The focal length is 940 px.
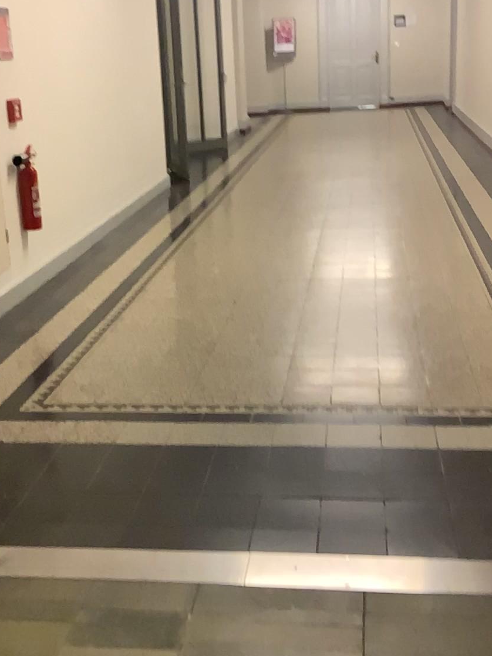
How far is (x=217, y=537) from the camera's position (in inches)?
117

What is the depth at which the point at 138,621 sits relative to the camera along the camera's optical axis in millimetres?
2585

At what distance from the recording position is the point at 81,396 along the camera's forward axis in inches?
165

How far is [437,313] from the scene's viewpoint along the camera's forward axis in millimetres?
5041

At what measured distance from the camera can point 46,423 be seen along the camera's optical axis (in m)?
3.92

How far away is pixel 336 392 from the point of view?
13.6 ft

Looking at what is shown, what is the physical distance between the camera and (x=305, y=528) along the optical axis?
118 inches

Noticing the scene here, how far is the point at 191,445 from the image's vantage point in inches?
145

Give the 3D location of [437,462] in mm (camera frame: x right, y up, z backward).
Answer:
(686, -480, -3438)

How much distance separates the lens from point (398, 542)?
291 centimetres
